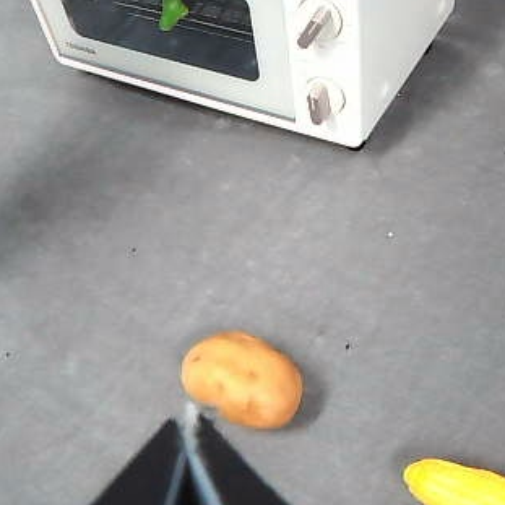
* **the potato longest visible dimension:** 0.087m.
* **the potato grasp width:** 0.060m.
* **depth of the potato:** 0.509m.
